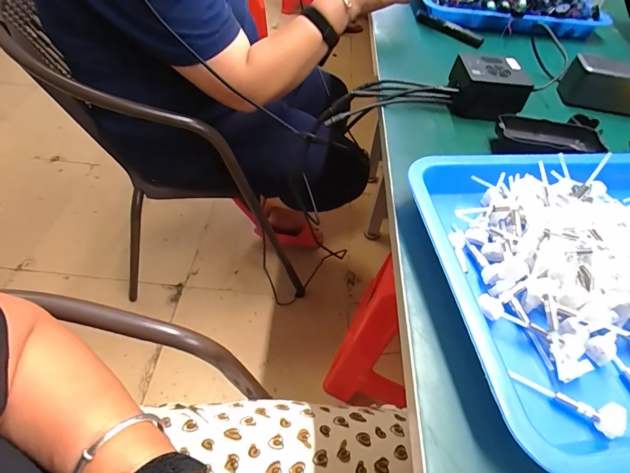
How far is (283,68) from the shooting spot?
24.29 inches

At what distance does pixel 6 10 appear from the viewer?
26.52 inches

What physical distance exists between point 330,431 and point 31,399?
302 millimetres

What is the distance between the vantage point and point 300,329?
1.059m

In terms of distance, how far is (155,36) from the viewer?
1.815ft

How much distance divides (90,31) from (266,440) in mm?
658

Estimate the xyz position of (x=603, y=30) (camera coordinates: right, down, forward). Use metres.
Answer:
(0.544, -0.388, 0.705)

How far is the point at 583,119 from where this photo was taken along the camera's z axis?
1.492 feet

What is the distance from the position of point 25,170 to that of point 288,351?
1347 millimetres

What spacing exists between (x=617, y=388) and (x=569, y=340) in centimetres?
4.0

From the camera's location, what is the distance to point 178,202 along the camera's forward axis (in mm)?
1342

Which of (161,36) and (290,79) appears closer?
(161,36)

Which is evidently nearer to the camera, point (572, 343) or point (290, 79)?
point (572, 343)

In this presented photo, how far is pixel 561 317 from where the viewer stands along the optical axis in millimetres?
269

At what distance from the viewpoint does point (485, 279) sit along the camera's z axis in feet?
0.948

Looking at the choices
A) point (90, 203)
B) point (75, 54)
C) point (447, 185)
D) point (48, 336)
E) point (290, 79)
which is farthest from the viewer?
point (90, 203)

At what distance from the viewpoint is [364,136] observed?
2.718ft

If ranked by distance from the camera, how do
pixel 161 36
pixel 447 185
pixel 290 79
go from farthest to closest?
pixel 290 79
pixel 161 36
pixel 447 185

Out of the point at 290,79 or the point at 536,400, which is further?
the point at 290,79

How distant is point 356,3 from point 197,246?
3.432ft

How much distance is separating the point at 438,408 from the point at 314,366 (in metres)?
0.809

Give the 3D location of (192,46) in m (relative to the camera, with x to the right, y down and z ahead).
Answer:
(-0.194, -0.300, 0.586)

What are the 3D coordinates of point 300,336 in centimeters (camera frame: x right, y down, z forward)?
(-4.1, 28.4, 104.8)
